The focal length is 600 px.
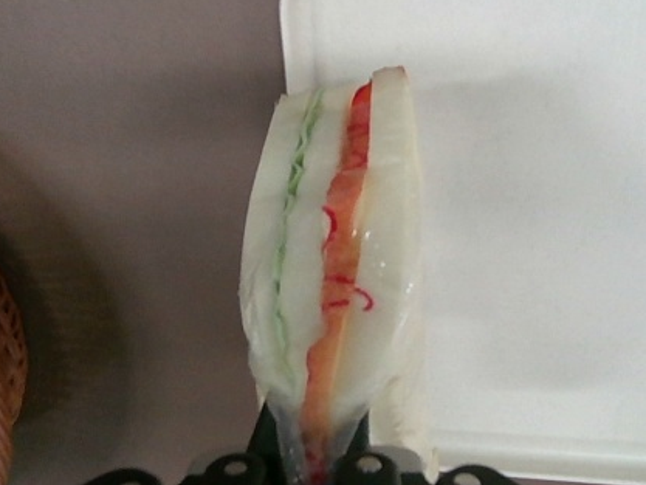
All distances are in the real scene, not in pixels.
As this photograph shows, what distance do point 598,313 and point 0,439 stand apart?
31.0 cm

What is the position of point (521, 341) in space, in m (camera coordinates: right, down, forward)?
(0.100, 0.050, 0.296)

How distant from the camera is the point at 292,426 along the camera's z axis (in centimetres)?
13.9

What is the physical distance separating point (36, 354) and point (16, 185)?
108 millimetres

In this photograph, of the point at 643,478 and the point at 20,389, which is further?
the point at 20,389

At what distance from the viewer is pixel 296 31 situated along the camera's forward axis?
0.27 m

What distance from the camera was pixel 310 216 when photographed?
0.523 feet

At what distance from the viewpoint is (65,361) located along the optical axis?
38.3 centimetres

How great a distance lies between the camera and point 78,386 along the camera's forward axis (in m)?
0.39

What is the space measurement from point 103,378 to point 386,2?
275mm

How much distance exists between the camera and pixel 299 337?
14.4cm

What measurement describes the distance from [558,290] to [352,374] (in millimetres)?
177

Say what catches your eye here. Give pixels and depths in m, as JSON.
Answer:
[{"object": "tray", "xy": [632, 151], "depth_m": 0.248}, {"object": "sandwich", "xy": [332, 268], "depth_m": 0.149}]

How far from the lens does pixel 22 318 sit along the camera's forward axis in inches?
14.90

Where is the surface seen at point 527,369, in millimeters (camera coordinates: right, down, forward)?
(105, 65, 301)

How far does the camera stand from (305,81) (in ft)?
0.90

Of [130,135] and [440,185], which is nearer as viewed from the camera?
[440,185]

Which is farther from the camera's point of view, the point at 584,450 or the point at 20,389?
the point at 20,389
